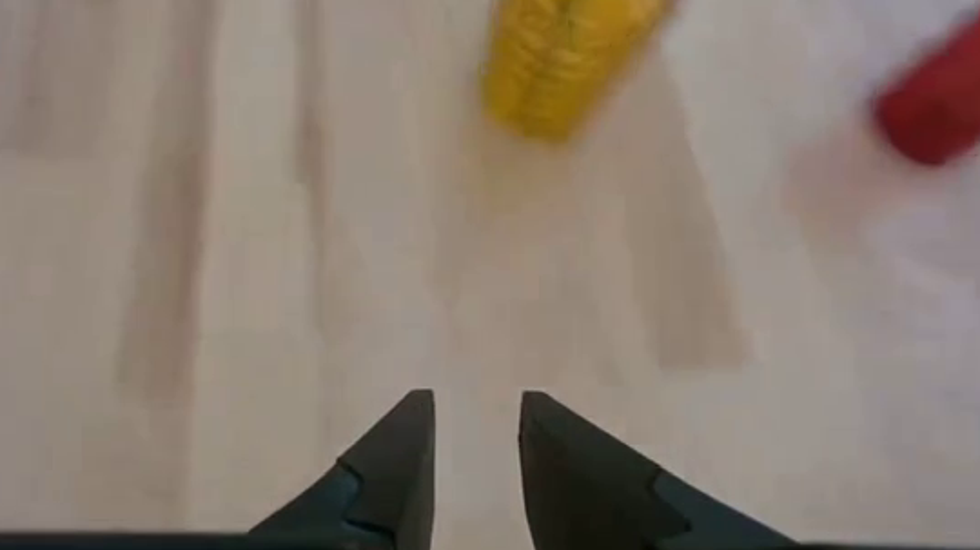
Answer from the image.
(1) How far must I translate sideways so my jaws align with the yellow vase located at column 574, row 24?
Solution: Right: 0.044 m.
(2) To get my fingers lined up with the red vase located at column 940, row 108, which way and how far do I move sideways?
Solution: Right: 0.251 m.
(3) How far forward is the red vase located at column 940, row 108, measured from the fingertips along where the gripper points?
Solution: 0.218 m.
(4) What's the along-axis gap between the gripper tips and the yellow vase located at column 574, row 24?
Solution: 0.144 m.
